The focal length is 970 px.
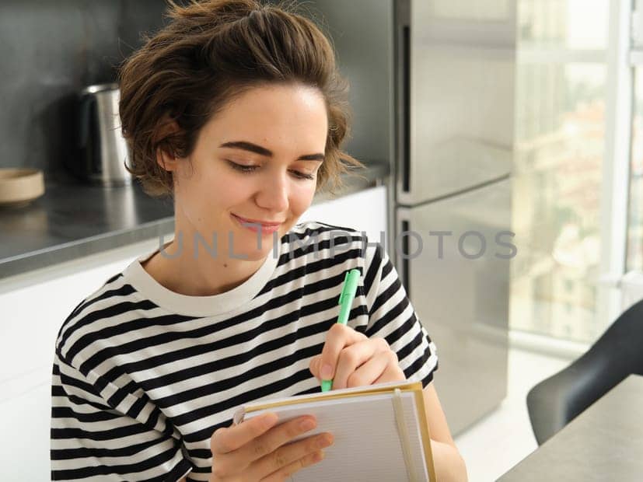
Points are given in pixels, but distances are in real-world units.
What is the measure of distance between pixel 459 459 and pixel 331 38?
5.19 feet

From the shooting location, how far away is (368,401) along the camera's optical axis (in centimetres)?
87

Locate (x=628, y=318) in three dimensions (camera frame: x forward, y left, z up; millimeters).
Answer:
(1952, -620, -156)

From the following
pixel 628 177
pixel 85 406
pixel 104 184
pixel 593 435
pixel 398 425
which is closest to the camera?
pixel 398 425

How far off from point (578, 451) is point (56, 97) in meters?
1.69

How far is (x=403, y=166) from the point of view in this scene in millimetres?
2571

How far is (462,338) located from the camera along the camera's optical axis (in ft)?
9.21

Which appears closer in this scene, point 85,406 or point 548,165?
point 85,406

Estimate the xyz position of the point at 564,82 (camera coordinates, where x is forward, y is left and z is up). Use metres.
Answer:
(3.33, -0.84, 0.55)

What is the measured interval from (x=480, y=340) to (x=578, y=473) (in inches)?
67.5

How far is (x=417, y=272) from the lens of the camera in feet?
8.56

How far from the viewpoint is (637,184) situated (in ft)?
10.9

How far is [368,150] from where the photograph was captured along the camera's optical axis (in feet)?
8.54

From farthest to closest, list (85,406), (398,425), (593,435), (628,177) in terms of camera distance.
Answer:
(628,177) > (593,435) > (85,406) > (398,425)

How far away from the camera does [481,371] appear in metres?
2.92

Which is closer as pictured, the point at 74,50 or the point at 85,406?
the point at 85,406

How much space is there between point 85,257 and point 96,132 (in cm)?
64

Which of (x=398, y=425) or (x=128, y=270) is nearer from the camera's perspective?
(x=398, y=425)

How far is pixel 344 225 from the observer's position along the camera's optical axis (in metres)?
2.48

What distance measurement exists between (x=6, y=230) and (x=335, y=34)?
107 centimetres

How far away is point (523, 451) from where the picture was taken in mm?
2791

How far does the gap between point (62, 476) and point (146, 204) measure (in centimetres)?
113

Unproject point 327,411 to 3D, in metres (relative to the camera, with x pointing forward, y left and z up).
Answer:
(0.89, -0.01, -0.16)
